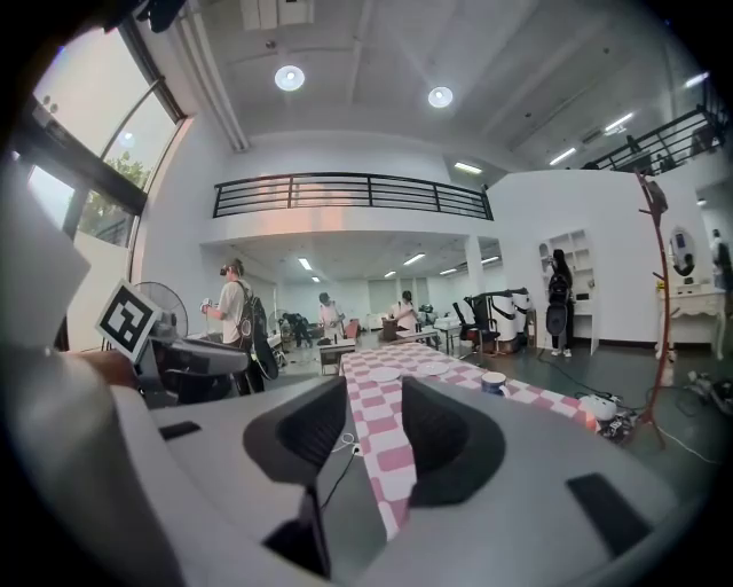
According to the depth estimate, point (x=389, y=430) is 1.3 feet from the camera.
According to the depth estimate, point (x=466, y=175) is 16.7 feet from the camera.
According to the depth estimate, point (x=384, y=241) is 14.0 feet from the camera.
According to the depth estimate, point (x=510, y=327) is 7.9 feet from the camera.
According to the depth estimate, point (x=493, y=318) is 8.4 feet from the camera.
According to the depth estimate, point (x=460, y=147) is 11.7 feet from the camera.
